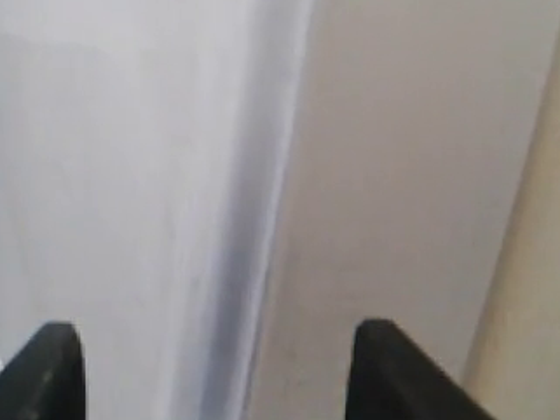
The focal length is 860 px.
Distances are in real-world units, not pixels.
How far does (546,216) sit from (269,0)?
72 millimetres

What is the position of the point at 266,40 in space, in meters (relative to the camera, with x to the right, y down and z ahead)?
(-0.002, -0.020, 0.102)

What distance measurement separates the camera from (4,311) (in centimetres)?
21.7

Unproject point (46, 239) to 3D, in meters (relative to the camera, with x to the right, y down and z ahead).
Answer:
(-0.051, 0.007, 0.186)

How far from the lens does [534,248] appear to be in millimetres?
153

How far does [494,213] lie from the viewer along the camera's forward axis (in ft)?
0.512

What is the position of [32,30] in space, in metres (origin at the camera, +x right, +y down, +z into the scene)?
(-0.052, -0.038, 0.177)

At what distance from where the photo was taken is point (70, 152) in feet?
0.549

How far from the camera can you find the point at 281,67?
0.338 ft

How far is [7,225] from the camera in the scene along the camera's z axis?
207mm

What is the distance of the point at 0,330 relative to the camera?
8.75 inches

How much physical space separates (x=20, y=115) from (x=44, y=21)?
1.12 inches

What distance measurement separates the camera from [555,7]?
0.142 m

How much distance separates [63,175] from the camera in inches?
6.79
